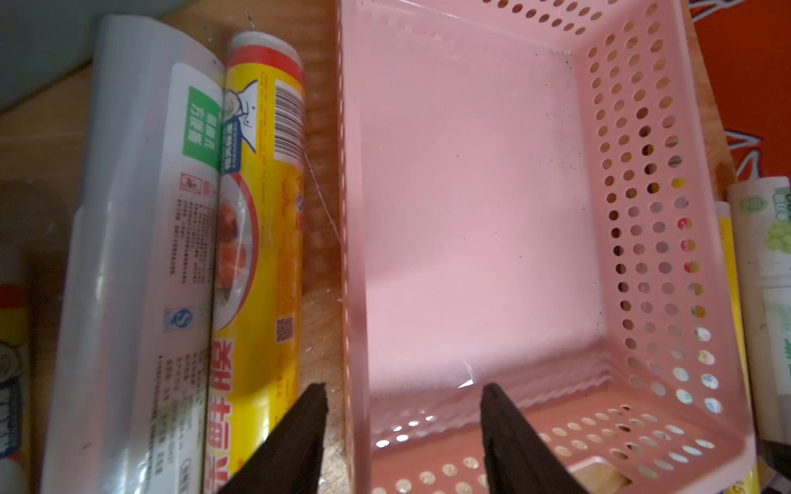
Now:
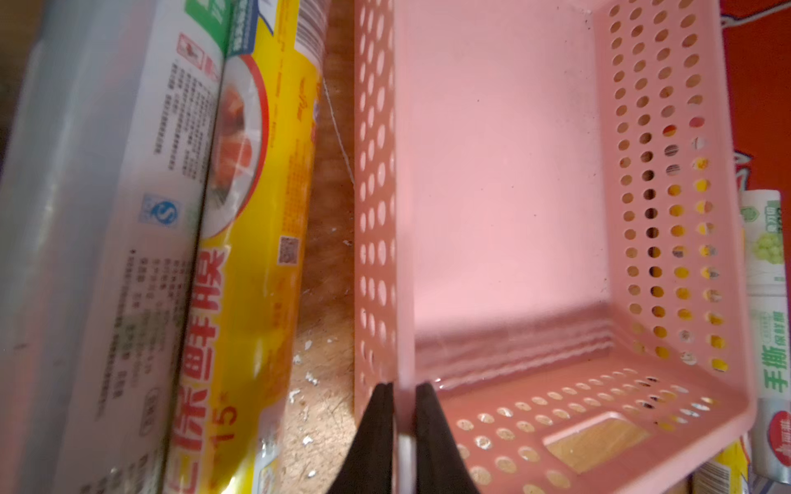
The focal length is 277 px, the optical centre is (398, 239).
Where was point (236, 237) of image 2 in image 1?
[240, 326]
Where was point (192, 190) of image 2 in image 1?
[203, 292]
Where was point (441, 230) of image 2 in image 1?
[427, 275]
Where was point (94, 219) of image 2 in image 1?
[130, 338]
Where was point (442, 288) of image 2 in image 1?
[433, 328]
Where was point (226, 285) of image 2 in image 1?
[235, 369]
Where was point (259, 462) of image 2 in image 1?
out of view
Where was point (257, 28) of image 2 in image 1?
[241, 149]
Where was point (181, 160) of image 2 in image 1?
[191, 273]
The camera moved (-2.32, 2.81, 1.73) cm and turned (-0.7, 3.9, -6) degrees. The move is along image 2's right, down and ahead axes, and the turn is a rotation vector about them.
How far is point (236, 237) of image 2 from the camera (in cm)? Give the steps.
In image 1: (240, 326)
Lens distortion: small
Without the rotation = (240, 326) rotated by (0.7, -3.9, 6) degrees = (206, 307)
Disparity in y = 307 - 237 = 70 px
Pixels from centre = 307 - 239 = 68 px
Depth = (focal length * move down - pixels from centre * move ahead) / disparity = (277 * 2.81 - 68 * 1.73) / 70 = (778.37 - 117.64) / 70 = 660.73 / 70 = 9.4 cm
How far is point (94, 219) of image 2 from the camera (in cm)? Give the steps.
In image 1: (130, 338)
Lens distortion: small
Without the rotation = (130, 338) rotated by (0.7, -3.9, 6) degrees = (82, 310)
Disparity in y = 310 - 219 = 91 px
Pixels from centre = 310 - 239 = 71 px
Depth = (focal length * move down - pixels from centre * move ahead) / disparity = (277 * 2.81 - 71 * 1.73) / 91 = (778.37 - 122.83) / 91 = 655.54 / 91 = 7.2 cm
